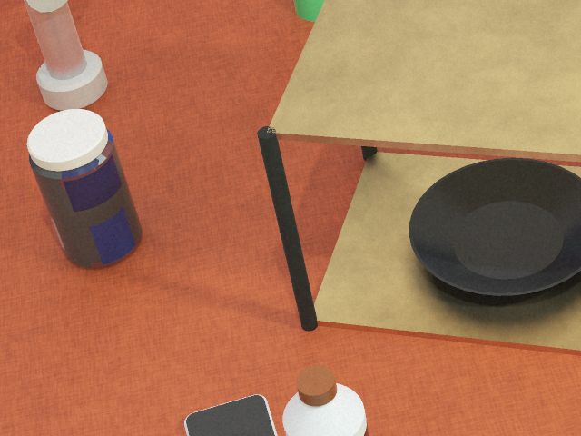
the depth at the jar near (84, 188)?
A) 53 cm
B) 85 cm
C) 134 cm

C

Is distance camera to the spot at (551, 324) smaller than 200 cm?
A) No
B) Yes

B

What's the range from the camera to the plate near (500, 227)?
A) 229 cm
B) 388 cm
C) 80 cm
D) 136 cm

D

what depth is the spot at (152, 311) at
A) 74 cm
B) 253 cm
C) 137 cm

C

